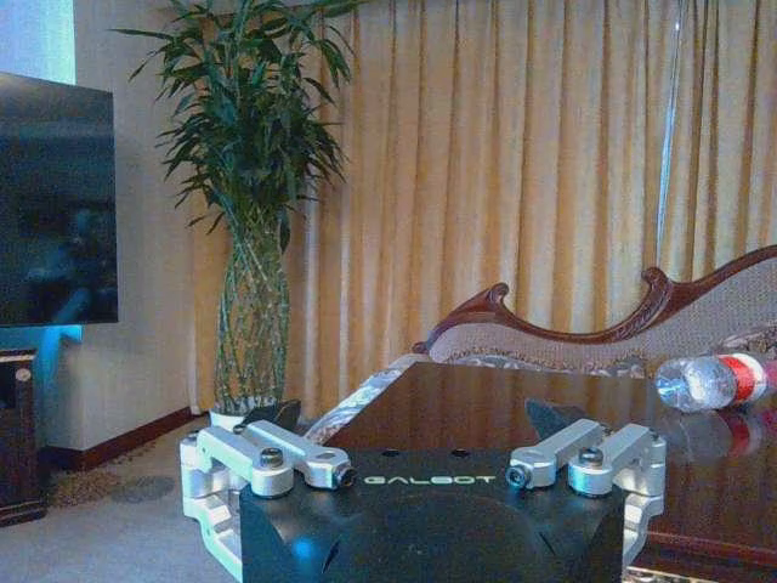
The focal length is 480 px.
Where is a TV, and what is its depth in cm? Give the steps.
Pixel: (57, 175)
Opposite edges: (58, 83), (58, 323)
Apparent size = 323 - 83 = 240 px
Real size: about 93.3 cm
Depth = focal length * real size / apparent size = 480 * 93.3 / 240 = 186.6 cm
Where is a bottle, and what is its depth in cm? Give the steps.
Pixel: (697, 383)
Opposite edges: (713, 355), (718, 407)
Apparent size = sqrt((718 - 713)^2 + (407 - 355)^2) = 52 px
Real size: about 6.1 cm
Depth = focal length * real size / apparent size = 480 * 6.1 / 52 = 56.3 cm
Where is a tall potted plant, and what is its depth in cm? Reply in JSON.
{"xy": [249, 139], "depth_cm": 187.4}
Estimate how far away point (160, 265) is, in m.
2.59
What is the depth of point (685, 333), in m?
1.71
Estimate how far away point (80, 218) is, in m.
1.90
